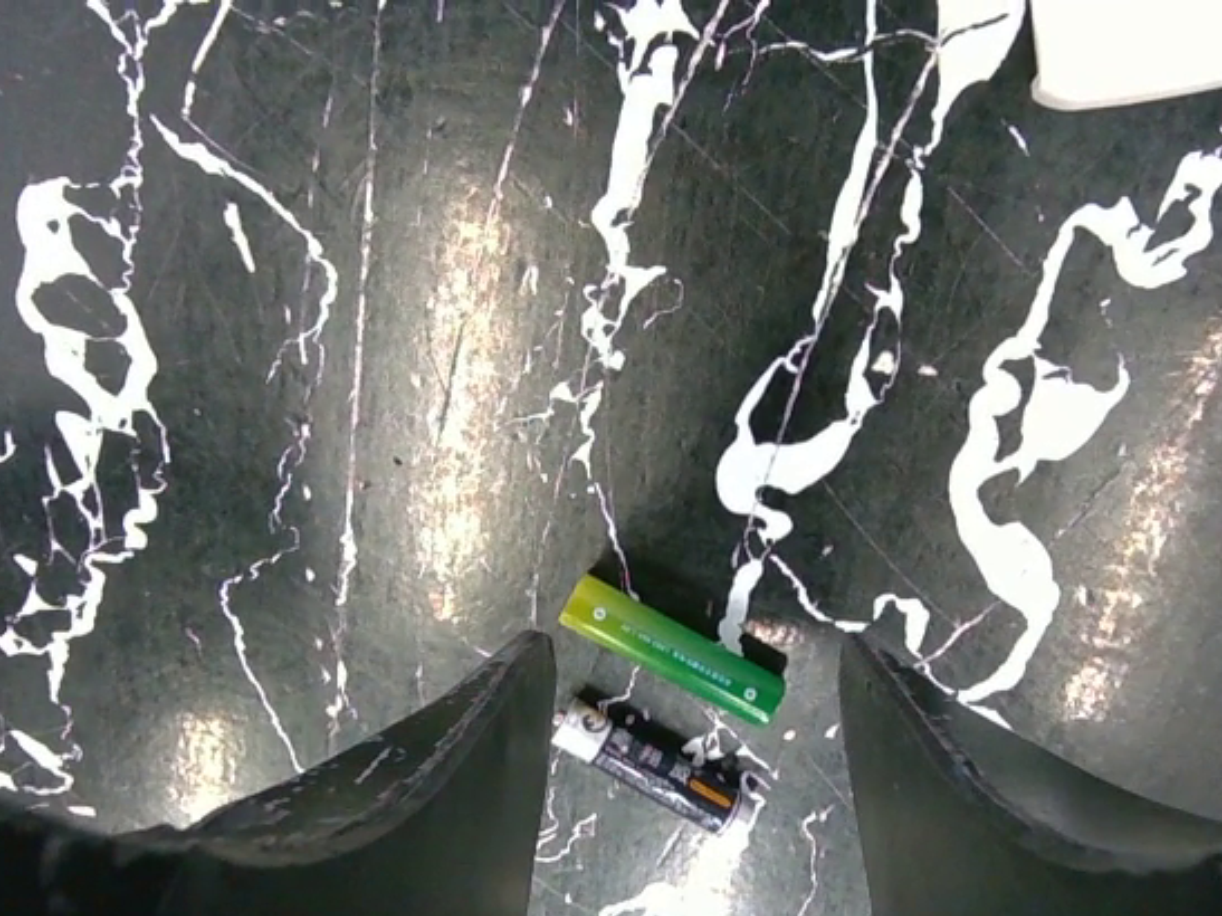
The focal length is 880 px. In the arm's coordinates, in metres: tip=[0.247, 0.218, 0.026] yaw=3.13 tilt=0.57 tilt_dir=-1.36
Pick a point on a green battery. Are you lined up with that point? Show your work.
Green battery: at (599, 613)
Where the gripper would land: (709, 633)
Gap right in the picture ≈ -0.019 m
Gap up in the picture ≈ 0.005 m
Picture right, in the arm's axes = (cos(yaw), sin(yaw)) = (cos(3.13), sin(3.13)) = (-1.000, 0.012)
Picture up, in the arm's axes = (-sin(yaw), cos(yaw)) = (-0.012, -1.000)
Move = gap right × picture right + gap up × picture up = -0.019 × (-1.000, 0.012) + 0.005 × (-0.012, -1.000) = (0.019, -0.005) m
Goal = tip + move = (0.247, 0.218) + (0.019, -0.005) = (0.266, 0.213) m
Distance to move = √(0.019² + (-0.005)²) = 0.01965 m
Lined up (within 0.02 m)? 0.01965 < 0.02, so yes
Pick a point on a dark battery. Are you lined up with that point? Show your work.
Dark battery: at (624, 747)
Where the gripper would land: (709, 633)
Gap right in the picture ≈ -0.017 m
Gap up in the picture ≈ -0.024 m
Picture right, in the arm's axes = (cos(yaw), sin(yaw)) = (cos(3.13), sin(3.13)) = (-1.000, 0.012)
Picture up, in the arm's axes = (-sin(yaw), cos(yaw)) = (-0.012, -1.000)
Move = gap right × picture right + gap up × picture up = -0.017 × (-1.000, 0.012) + (-0.024) × (-0.012, -1.000) = (0.017, 0.024) m
Goal = tip + move = (0.247, 0.218) + (0.017, 0.024) = (0.264, 0.242) m
Distance to move = √(0.017² + 0.024²) = 0.029 m
Lined up (within 0.02 m)? 0.029 ≥ 0.02, so no
